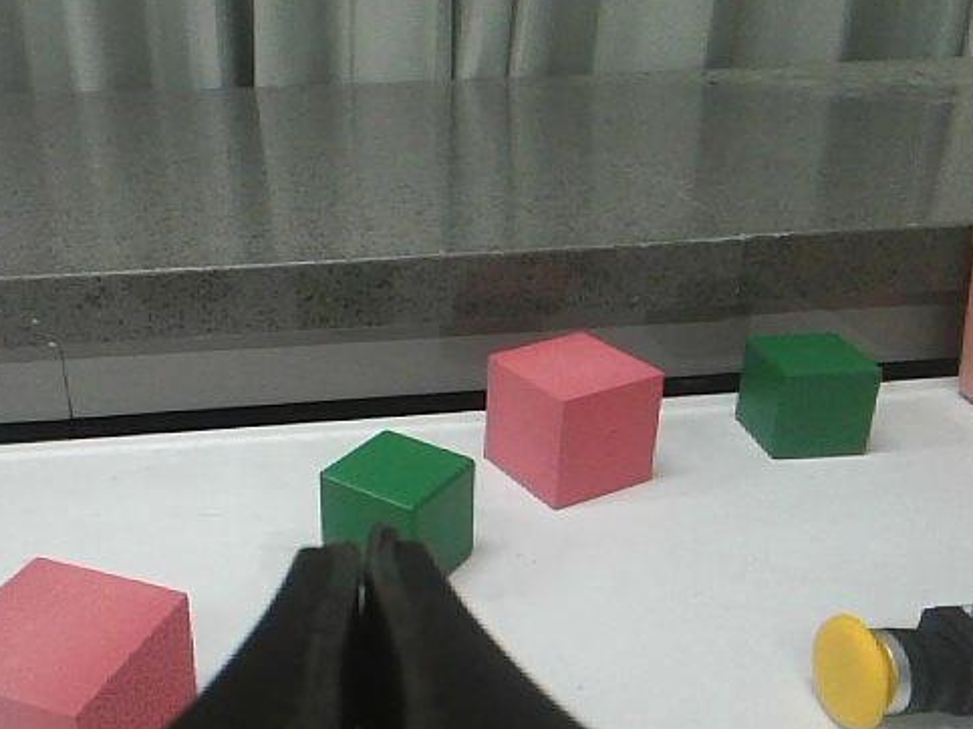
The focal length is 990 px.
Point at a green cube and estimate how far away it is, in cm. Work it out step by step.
Location: (808, 389)
Opposite edges: (807, 335), (807, 456)
Apparent span = 456 - 335 = 121 px
True span ≈ 6.4 cm
Distance = focal length * true span / apparent span = 990 * 6.4 / 121 = 52.4 cm
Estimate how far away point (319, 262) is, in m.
0.509
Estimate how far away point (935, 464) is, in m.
0.499
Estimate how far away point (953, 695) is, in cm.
33.1
